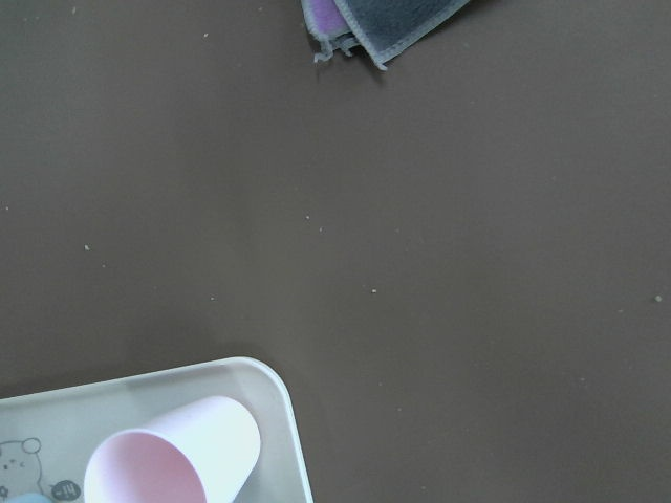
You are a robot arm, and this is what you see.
please estimate depth for pixel x=40, y=150
(1) 22.8 centimetres
(2) 35.7 centimetres

(2) 35.7 centimetres

At what distance from the camera does pixel x=525, y=330 appear?
(1) 27.2 centimetres
(2) 5.7 centimetres
(3) 59.3 centimetres
(4) 12.5 centimetres

(1) 27.2 centimetres

Please tell me the depth of pixel x=578, y=182 as seen from the camera.
(1) 55.4 centimetres
(2) 26.1 centimetres

(2) 26.1 centimetres

pixel x=423, y=138 further than 63 centimetres from cam
(1) No
(2) Yes

(1) No

How far does pixel x=525, y=330 sit from pixel x=423, y=138?
(1) 12.4 centimetres
(2) 6.9 centimetres
(3) 3.8 centimetres

(1) 12.4 centimetres

